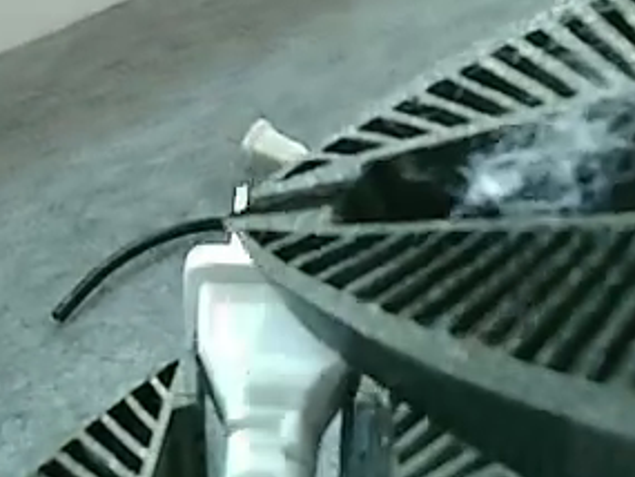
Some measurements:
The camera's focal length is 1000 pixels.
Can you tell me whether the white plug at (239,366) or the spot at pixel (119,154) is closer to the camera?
It's the white plug at (239,366).

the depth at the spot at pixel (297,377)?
The depth is 0.124 m.

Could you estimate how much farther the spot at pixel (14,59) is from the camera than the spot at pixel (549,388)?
Estimated 0.405 m.

